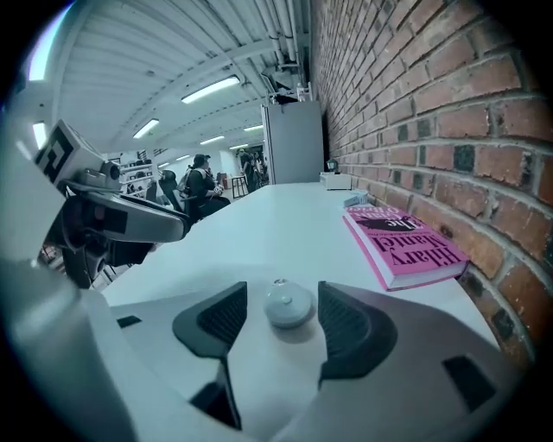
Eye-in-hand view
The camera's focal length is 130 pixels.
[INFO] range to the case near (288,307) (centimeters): 11.7
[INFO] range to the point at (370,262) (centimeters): 16.7
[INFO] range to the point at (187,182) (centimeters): 136.3
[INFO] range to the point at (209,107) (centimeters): 271.2
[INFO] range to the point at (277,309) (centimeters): 11.6
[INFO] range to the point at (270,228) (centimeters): 31.7
